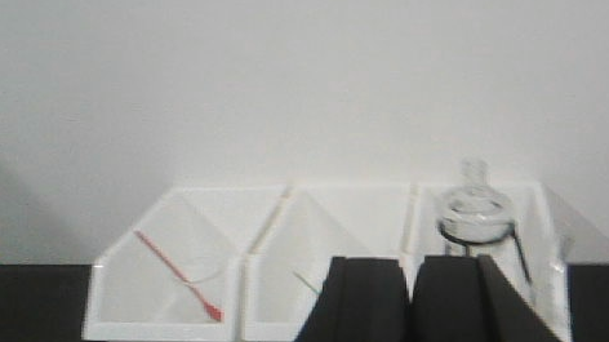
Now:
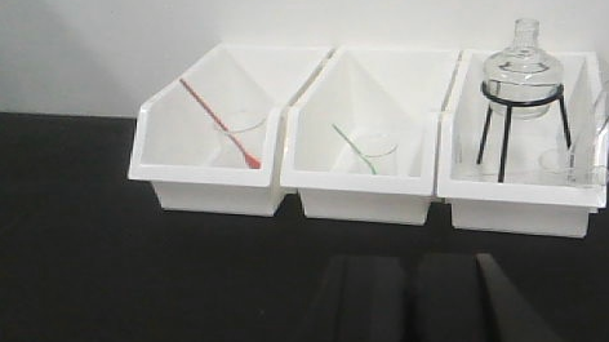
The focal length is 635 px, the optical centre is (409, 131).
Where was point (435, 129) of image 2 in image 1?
hidden
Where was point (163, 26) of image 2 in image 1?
[119, 173]
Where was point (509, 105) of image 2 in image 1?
[465, 244]
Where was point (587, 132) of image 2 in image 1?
[544, 268]
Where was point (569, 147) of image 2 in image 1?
[528, 284]
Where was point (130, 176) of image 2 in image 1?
[87, 336]
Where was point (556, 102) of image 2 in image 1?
[511, 238]
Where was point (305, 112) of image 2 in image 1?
[265, 260]
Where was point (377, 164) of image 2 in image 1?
hidden
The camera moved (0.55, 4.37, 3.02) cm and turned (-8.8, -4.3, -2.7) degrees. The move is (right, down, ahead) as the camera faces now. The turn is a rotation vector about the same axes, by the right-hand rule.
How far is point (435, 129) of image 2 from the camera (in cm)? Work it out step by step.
In image 1: hidden, so can't triangulate
Depth by eye ≈ 60.7 cm
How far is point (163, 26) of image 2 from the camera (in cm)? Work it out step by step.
In image 1: (119, 173)
Lens distortion: small
Without the rotation = (119, 173) rotated by (8.8, 4.3, 2.7) degrees = (175, 63)
Shift in y = 63 − 26 = 37 px
Pixels from centre = 63 − 131 = -68 px
Depth = (focal length × move down − pixels from centre × move ahead) / shift = (635 × 4.37 − (-68) × 3.02) / 37 = (2774.95 − (-205.36)) / 37 = 2980.31 / 37 = 80.5 cm
